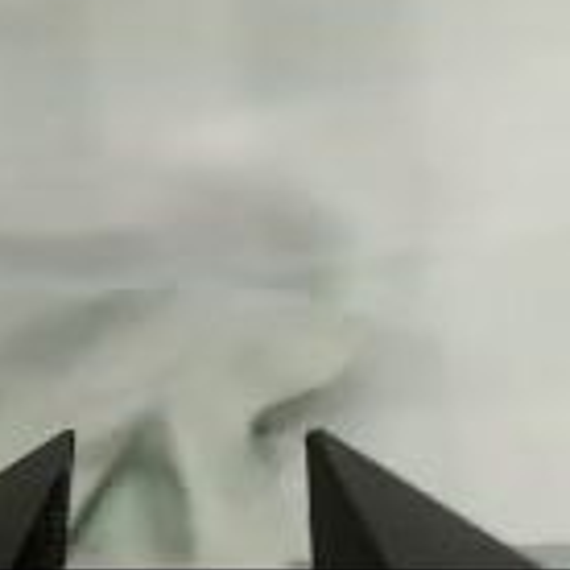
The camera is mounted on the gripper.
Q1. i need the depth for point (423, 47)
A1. 23 cm.

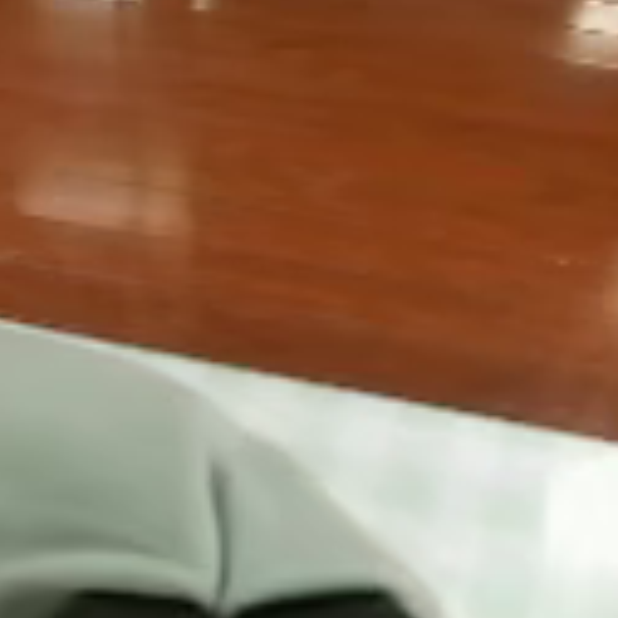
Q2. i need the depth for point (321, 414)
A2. 85 cm.

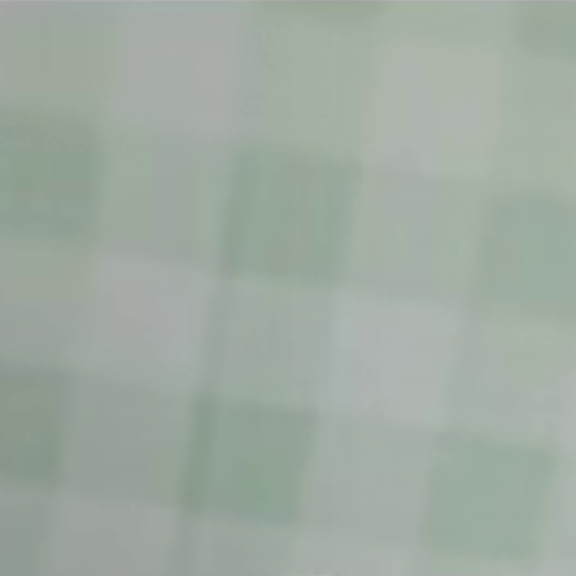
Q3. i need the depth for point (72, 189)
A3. 34 cm.

